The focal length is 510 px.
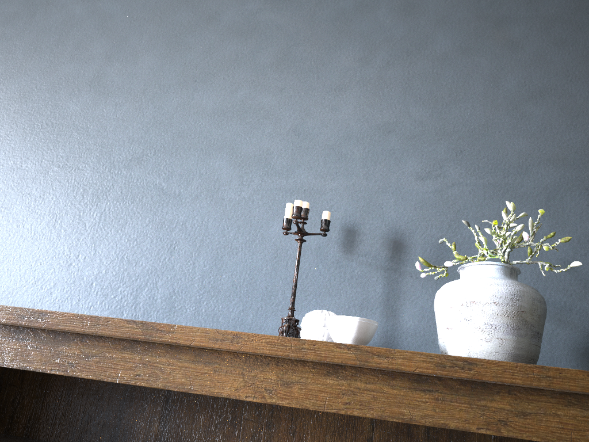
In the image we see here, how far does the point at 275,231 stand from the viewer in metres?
1.62

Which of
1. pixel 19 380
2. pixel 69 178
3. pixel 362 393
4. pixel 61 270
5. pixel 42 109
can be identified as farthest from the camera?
pixel 42 109

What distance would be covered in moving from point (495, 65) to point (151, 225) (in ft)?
4.12

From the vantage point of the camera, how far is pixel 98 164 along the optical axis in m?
1.81

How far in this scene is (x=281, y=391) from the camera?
1.04 m

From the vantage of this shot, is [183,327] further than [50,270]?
No

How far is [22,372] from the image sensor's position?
5.10ft

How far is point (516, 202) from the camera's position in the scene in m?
1.52

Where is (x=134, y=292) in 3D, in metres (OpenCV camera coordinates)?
(-0.51, 0.20, 1.63)

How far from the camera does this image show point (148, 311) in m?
1.60

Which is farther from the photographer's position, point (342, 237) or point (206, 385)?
point (342, 237)

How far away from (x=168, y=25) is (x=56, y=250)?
3.11ft

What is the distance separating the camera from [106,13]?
2.04 metres

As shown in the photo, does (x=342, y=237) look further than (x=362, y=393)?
Yes

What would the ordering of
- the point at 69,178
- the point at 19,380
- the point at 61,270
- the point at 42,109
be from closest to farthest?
the point at 19,380 < the point at 61,270 < the point at 69,178 < the point at 42,109

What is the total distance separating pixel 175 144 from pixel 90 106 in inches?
15.7

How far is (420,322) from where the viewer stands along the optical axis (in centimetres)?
145

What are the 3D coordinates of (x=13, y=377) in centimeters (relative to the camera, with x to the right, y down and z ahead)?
(-86, 45, 155)

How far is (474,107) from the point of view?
5.40 feet

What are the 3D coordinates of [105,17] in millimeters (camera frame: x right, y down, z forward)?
(-755, -845, 2038)

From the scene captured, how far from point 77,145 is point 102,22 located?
55 centimetres

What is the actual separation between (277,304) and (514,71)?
108 cm

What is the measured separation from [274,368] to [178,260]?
694 millimetres
